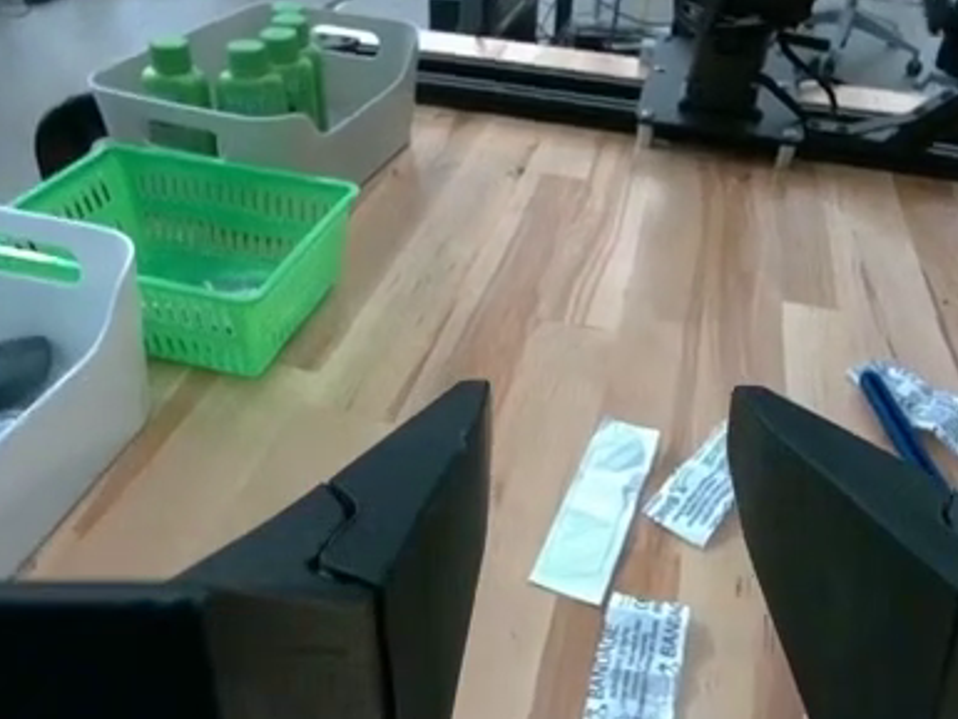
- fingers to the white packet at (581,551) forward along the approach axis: 16.2 cm
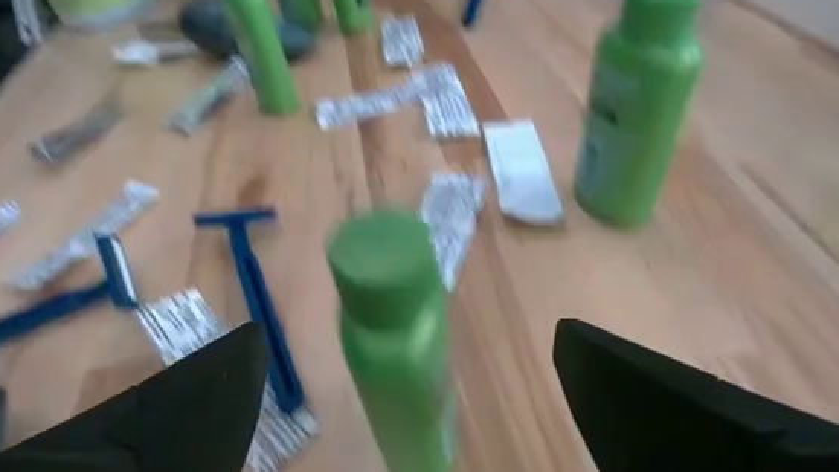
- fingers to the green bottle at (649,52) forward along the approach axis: 8.8 cm
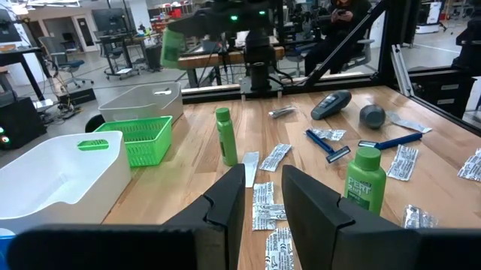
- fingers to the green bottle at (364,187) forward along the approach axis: 11.6 cm
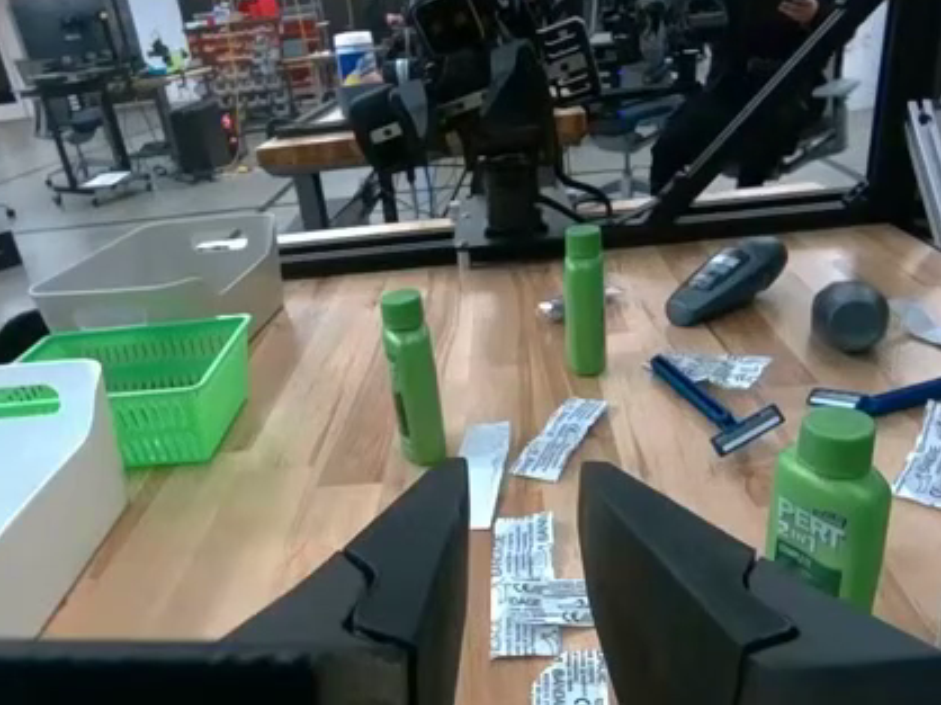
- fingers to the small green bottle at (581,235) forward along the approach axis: 36.1 cm
